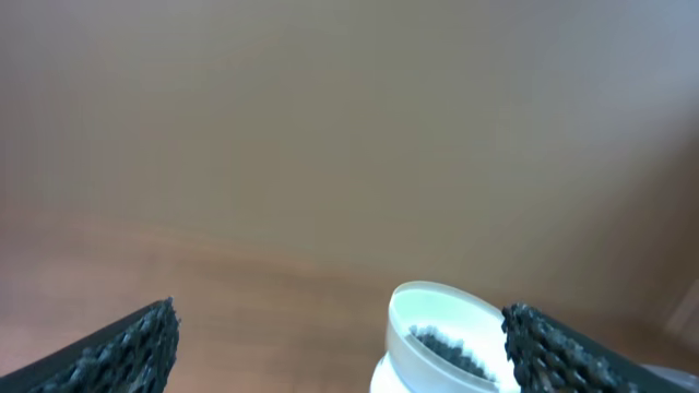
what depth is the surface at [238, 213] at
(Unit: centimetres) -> 61.5 cm.
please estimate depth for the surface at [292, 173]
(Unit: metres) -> 0.610 m or so.
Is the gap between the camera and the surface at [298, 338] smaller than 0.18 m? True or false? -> False
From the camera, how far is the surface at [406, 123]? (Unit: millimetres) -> It's 619 mm away.
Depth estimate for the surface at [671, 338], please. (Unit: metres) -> It's 0.832 m away.
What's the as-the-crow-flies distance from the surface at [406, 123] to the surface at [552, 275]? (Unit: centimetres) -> The distance is about 48.7 cm.
